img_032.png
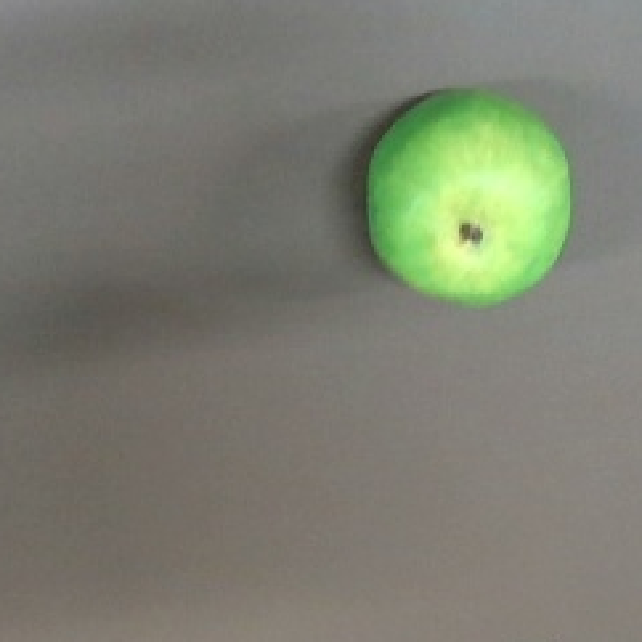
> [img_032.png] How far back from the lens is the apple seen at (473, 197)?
About 369mm
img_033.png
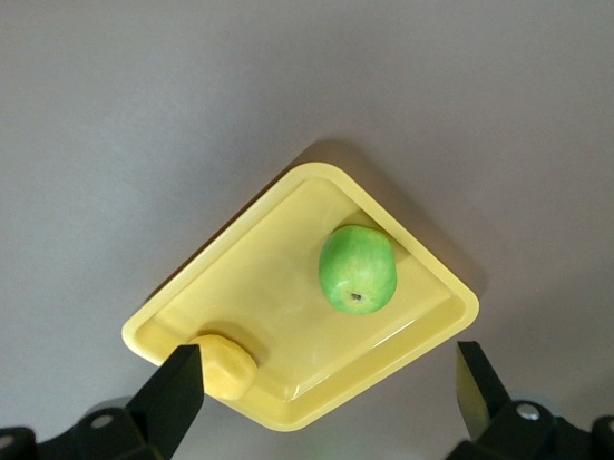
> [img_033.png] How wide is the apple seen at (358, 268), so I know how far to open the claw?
About 72mm
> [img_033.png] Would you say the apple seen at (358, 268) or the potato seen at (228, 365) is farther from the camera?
The potato
